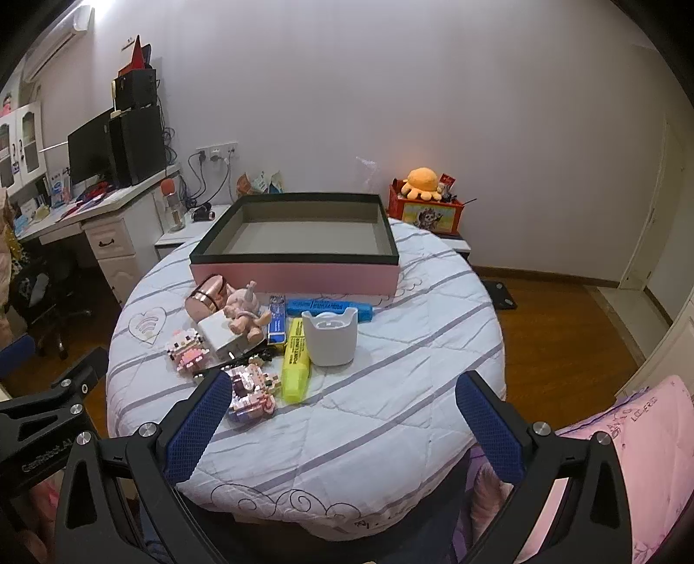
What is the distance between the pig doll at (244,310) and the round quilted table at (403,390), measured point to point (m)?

0.190 metres

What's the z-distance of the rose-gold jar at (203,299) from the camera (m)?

0.289 metres

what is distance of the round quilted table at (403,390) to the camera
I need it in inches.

9.7 inches

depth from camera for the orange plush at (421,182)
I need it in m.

1.093 metres

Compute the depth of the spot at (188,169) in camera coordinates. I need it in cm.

117.1 centimetres

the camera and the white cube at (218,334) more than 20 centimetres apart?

yep

